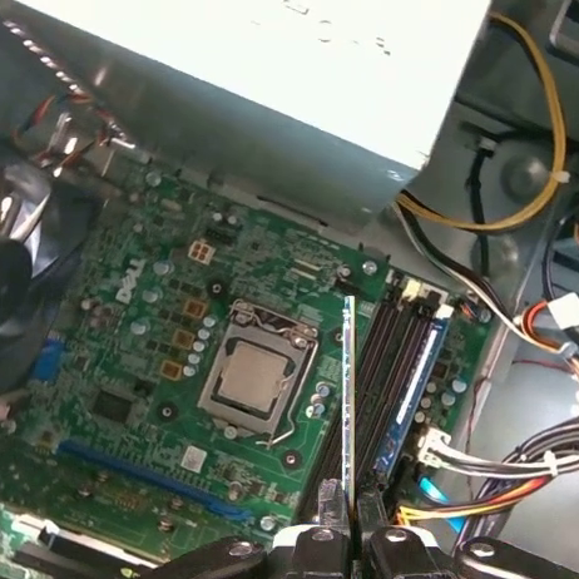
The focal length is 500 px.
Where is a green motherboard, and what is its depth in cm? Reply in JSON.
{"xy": [168, 431], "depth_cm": 28.0}
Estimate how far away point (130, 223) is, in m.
0.28
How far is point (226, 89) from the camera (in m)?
0.14
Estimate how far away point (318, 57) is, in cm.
14.1
